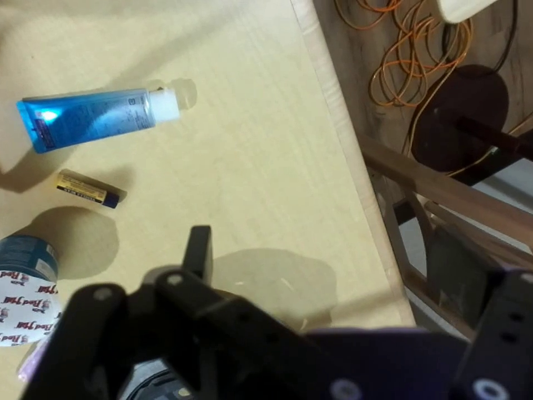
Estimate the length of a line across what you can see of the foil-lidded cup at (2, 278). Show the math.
Actual size ≈ 10.9 cm
Opposite edges: (2, 239), (2, 346)
Size in pixels = 346 - 239 = 107 px
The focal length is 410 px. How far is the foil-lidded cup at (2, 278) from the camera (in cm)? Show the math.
Depth = focal length * actual size / size in pixels = 410 * 10.9 / 107 = 41.8 cm
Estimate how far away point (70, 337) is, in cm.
9.1
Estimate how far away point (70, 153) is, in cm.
42.2
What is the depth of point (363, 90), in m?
1.273
